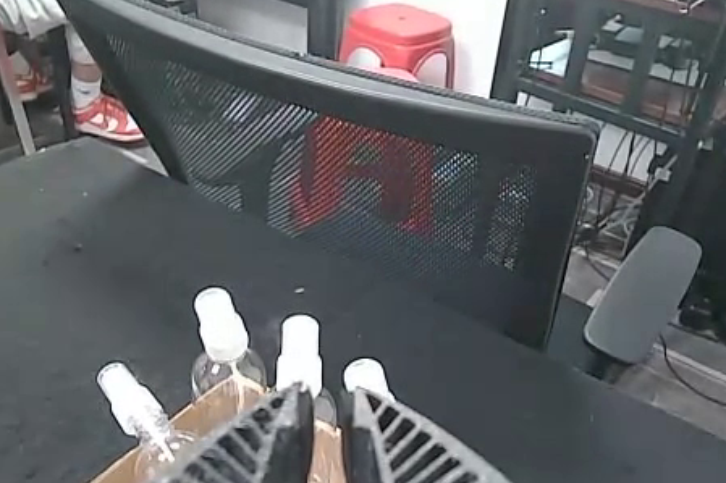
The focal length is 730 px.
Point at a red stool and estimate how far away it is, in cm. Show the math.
Position in the image: (405, 36)
Edges: (347, 26), (453, 53)
Span in the image = √((453 - 347)² + (53 - 26)²) = 109 px
Actual span ≈ 28.4 cm
Depth = focal length × actual span / span in the image = 730 × 28.4 / 109 = 190.2 cm
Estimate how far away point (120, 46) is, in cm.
53.5
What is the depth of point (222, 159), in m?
0.58
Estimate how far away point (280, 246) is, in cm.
61.3
